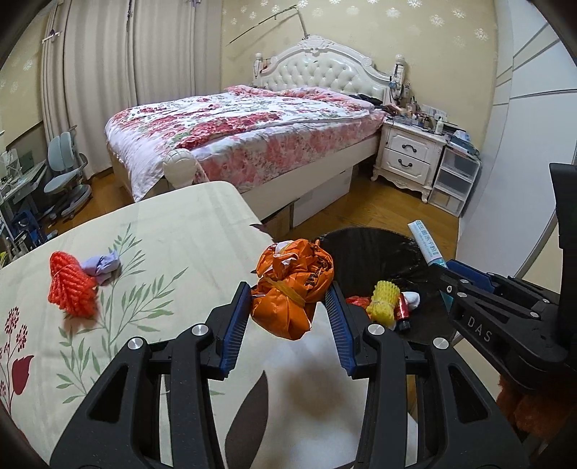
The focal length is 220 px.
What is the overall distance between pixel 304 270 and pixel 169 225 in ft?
0.80

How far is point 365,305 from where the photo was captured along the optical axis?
13.64 inches

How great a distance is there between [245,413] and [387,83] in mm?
2349

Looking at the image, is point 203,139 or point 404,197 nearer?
point 203,139

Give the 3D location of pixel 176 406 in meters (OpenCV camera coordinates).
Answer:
(-0.029, 0.045, 0.039)

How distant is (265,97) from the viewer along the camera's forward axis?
177.5 cm

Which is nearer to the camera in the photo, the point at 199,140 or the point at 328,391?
the point at 328,391

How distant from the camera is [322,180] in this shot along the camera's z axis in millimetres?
1222

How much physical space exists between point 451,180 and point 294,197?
4.473ft

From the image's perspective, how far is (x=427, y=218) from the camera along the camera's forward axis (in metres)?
1.47

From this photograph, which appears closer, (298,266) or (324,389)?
(298,266)

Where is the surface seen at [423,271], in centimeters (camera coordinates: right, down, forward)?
(25.0, 7.2, 35.6)

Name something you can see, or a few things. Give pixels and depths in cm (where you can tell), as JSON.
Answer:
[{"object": "crumpled orange plastic bag", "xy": [292, 285], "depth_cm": 10.5}, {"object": "lilac wad", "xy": [105, 265], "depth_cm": 18.9}, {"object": "bed", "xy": [252, 126], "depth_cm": 74.7}, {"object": "white nightstand", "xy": [408, 159], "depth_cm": 154.9}, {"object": "orange-red mesh net", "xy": [70, 289]}, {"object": "black-lined trash bin", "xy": [364, 242], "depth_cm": 40.1}]

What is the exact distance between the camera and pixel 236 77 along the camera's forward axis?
271.6 cm

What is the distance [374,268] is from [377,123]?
148.1cm

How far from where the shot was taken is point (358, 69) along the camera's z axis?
1.70 metres

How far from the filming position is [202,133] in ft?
2.03

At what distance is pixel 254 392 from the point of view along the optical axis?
0.437 feet
